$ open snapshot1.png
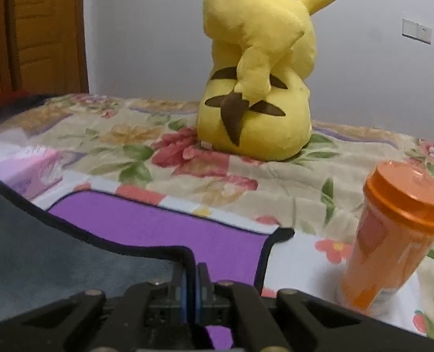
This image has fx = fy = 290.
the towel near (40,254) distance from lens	16.9 centimeters.
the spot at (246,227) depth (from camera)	34.5 centimeters.
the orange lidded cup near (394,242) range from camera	18.4 centimeters.
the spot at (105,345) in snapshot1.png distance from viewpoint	5.4 centimeters.
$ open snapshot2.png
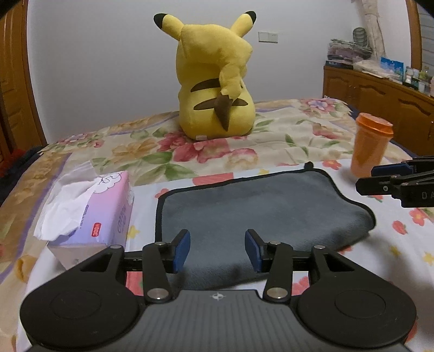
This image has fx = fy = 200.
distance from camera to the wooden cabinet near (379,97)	98.0 centimeters.
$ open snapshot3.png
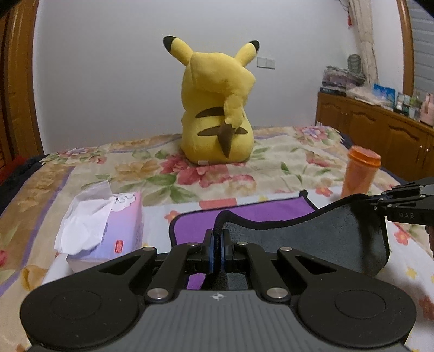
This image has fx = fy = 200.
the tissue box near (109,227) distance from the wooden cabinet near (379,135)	160.7 centimeters.
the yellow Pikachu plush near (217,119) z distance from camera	56.0 centimeters.
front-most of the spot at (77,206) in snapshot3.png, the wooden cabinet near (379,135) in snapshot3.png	The spot at (77,206) in snapshot3.png.
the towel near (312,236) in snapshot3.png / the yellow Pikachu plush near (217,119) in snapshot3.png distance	43.9 centimeters.
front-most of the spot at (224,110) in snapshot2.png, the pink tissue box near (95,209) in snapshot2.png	The pink tissue box near (95,209) in snapshot2.png.
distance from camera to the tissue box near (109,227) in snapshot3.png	23.5 centimeters.
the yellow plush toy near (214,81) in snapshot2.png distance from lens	49.7 centimeters.
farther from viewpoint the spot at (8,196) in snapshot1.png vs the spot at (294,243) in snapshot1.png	The spot at (294,243) in snapshot1.png.
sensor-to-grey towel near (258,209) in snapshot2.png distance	28.0 centimeters.
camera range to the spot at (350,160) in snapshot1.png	58.5 centimeters.
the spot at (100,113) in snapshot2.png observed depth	130.3 centimeters.
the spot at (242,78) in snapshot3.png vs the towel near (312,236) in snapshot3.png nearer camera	The towel near (312,236) in snapshot3.png.
